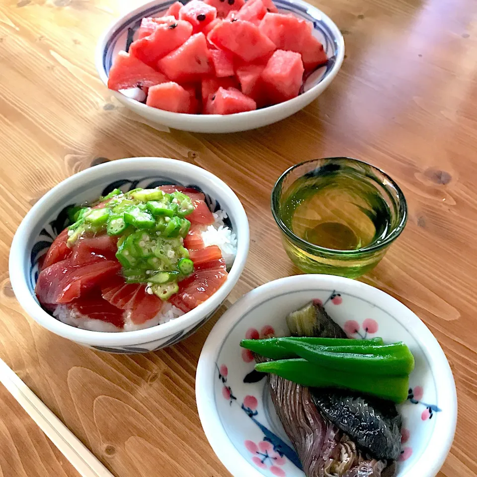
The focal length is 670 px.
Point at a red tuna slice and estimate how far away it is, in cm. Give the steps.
Pixel: (71, 279)
Edges: (35, 291), (120, 265)
Apparent size = sqrt((120 - 35)^2 + (291 - 265)^2) = 89 px
True size ≈ 5.1 cm
Distance = focal length * true size / apparent size = 670 * 5.1 / 89 = 38.4 cm
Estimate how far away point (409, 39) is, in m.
0.603
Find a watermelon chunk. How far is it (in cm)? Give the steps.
Pixel: (241, 39)
Edges: (211, 31), (274, 49)
Apparent size = sqrt((274 - 211)^2 + (49 - 31)^2) = 66 px
True size ≈ 4.8 cm
Distance = focal length * true size / apparent size = 670 * 4.8 / 66 = 48.7 cm
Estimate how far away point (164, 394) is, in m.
0.392
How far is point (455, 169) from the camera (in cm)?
49.1
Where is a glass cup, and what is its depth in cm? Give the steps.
Pixel: (338, 215)
Edges: (271, 207), (405, 223)
Apparent size = sqrt((405 - 271)^2 + (223 - 207)^2) = 135 px
True size ≈ 8.6 cm
Distance = focal length * true size / apparent size = 670 * 8.6 / 135 = 42.7 cm
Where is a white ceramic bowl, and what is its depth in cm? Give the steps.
Pixel: (101, 185)
Edges: (11, 277), (244, 211)
Apparent size = sqrt((244 - 11)^2 + (277 - 211)^2) = 242 px
True size ≈ 14.5 cm
Distance = focal length * true size / apparent size = 670 * 14.5 / 242 = 40.1 cm
